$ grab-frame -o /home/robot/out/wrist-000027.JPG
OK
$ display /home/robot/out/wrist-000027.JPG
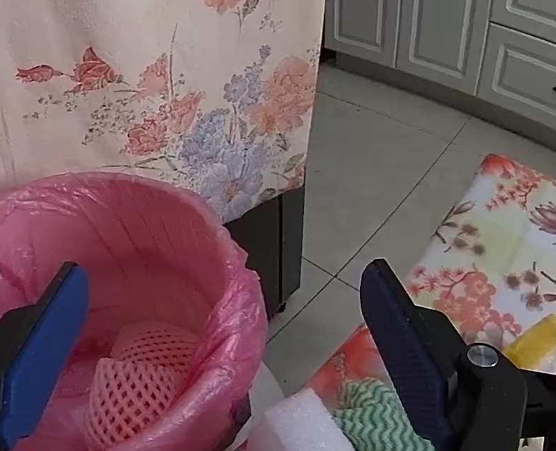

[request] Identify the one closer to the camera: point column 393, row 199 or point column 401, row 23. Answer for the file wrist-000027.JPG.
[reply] Weighing point column 393, row 199 against point column 401, row 23 for camera distance, the nearer is point column 393, row 199.
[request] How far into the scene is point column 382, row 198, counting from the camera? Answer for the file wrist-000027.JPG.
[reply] The range from the camera to point column 382, row 198 is 51.9 inches.
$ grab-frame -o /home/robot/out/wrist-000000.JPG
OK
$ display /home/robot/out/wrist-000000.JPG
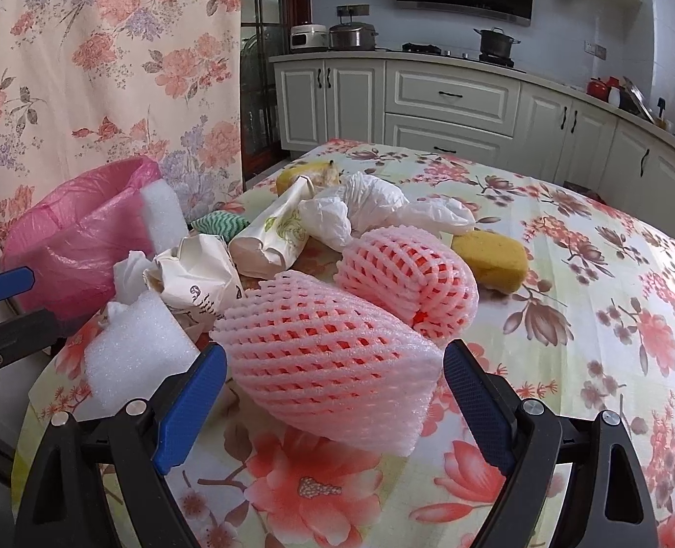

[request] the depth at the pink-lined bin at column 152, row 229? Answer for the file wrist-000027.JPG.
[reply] The photo places the pink-lined bin at column 152, row 229 at a depth of 13.2 inches.
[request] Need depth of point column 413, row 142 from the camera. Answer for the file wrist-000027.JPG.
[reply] Relative to the camera, point column 413, row 142 sits at a depth of 60.0 inches.
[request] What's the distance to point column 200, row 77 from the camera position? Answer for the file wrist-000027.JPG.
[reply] The distance from the camera to point column 200, row 77 is 18.1 inches.
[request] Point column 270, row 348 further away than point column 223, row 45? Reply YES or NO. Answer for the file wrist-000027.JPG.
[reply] YES.
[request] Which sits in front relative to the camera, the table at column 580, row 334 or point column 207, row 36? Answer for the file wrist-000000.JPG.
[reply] Weighing the table at column 580, row 334 against point column 207, row 36 for camera distance, the nearer is the table at column 580, row 334.
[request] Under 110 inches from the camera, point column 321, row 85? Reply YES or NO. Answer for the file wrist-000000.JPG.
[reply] YES.
